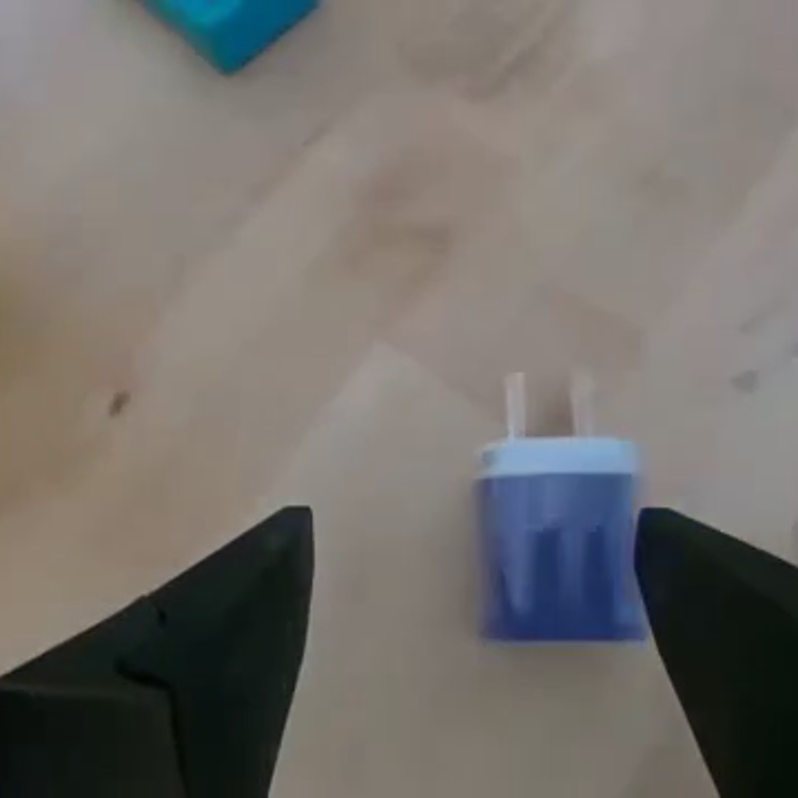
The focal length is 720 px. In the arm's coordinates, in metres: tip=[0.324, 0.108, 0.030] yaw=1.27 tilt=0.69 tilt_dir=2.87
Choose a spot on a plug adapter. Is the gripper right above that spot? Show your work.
Plug adapter: at (564, 539)
Spot straight below the gripper: (464, 562)
Error right in the image ~ 0.015 m
Error up in the image ~ -0.001 m
Image right, in the arm's axes = (cos(yaw), sin(yaw)) = (cos(1.27), sin(1.27)) = (0.296, 0.955)
Image up, in the arm's axes = (-sin(yaw), cos(yaw)) = (-0.955, 0.296)
Move = error right * image right + error up * image up = 0.015 * (0.296, 0.955) + (-0.001) * (-0.955, 0.296) = (0.005, 0.014) m
New position = tip + move = (0.324, 0.108) + (0.005, 0.014) = (0.329, 0.122) m
Distance to move = sqrt(0.005**2 + 0.014**2) = 0.015 m
Lined up (within 0.02 m)? 0.015 < 0.02, so yes
